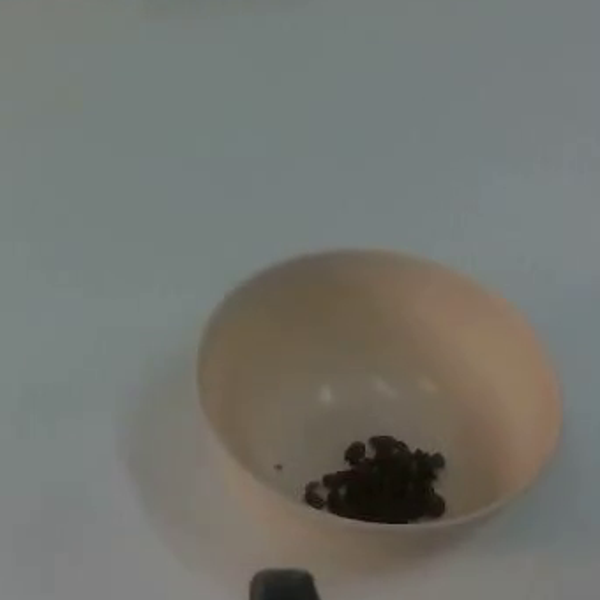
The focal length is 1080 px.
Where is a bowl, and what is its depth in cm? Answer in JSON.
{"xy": [380, 389], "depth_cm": 51.7}
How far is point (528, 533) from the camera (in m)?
0.47
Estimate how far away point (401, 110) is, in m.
0.67
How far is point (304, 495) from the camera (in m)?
0.48
